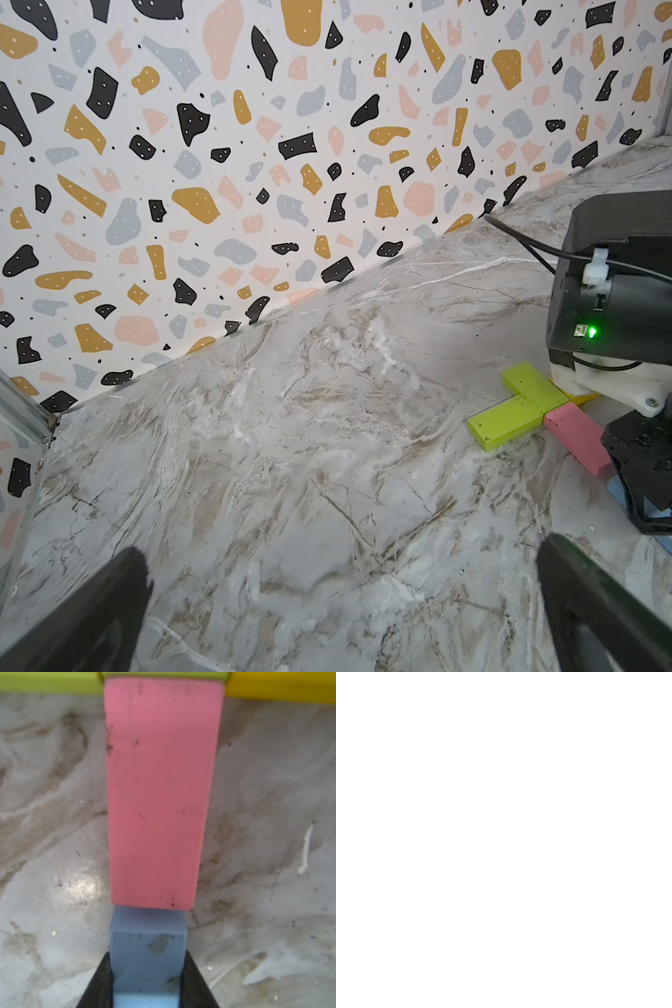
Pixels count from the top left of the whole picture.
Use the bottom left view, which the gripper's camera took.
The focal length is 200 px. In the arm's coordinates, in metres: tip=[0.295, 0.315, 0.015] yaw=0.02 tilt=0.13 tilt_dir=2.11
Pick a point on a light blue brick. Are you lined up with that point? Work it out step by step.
Light blue brick: pixel (148, 949)
Going straight down, the gripper lands at: (148, 961)
Gap right in the image ~ 0.001 m
Gap up in the image ~ 0.022 m
Image right, in the arm's axes = (cos(yaw), sin(yaw)) = (cos(0.02), sin(0.02)) = (1.000, 0.020)
Image up, in the arm's axes = (-sin(yaw), cos(yaw)) = (-0.020, 1.000)
Move = gap right * image right + gap up * image up = 0.001 * (1.000, 0.020) + 0.022 * (-0.020, 1.000) = (0.001, 0.022) m
Target = tip + move = (0.295, 0.315) + (0.001, 0.022) = (0.296, 0.337) m
Length of the move = sqrt(0.001**2 + 0.022**2) = 0.022 m
Lined up (within 0.02 m)? 0.022 >= 0.02, so no
